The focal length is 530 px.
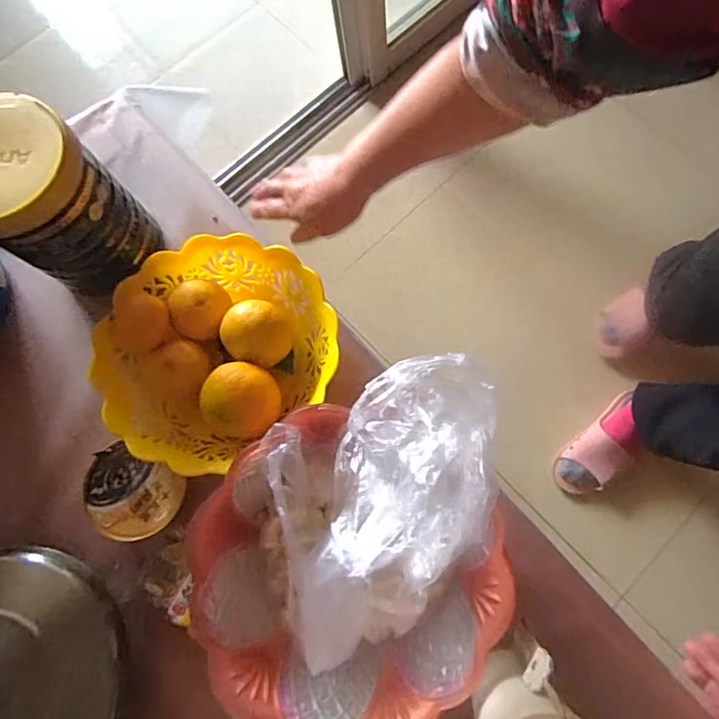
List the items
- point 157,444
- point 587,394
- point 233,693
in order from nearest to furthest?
point 233,693 → point 157,444 → point 587,394

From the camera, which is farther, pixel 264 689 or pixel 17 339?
pixel 17 339

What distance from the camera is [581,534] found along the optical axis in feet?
3.29

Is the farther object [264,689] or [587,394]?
[587,394]

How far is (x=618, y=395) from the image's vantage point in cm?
103.1

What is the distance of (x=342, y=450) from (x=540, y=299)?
0.81 metres

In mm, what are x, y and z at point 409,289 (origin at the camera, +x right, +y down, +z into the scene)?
(103, -143, 1057)

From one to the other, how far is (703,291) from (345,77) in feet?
3.12

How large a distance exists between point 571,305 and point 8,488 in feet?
3.17

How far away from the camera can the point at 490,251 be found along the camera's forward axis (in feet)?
3.42

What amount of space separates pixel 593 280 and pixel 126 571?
3.081 ft

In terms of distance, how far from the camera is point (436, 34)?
1198 millimetres

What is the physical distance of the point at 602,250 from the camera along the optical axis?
1.03 meters

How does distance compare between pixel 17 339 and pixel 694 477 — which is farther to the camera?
pixel 694 477

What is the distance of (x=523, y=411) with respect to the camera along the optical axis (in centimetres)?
107.8

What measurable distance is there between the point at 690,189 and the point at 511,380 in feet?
1.65

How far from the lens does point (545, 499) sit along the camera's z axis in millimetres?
1026

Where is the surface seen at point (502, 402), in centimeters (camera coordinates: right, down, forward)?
(29.9, 8.8, 108.4)

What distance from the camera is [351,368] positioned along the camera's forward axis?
3.559 ft

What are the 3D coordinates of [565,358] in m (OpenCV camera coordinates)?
(0.433, -0.003, 1.081)

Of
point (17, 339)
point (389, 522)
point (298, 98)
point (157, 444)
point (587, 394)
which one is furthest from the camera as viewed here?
point (298, 98)

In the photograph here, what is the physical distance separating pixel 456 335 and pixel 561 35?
833mm

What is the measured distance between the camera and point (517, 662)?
1.649 feet
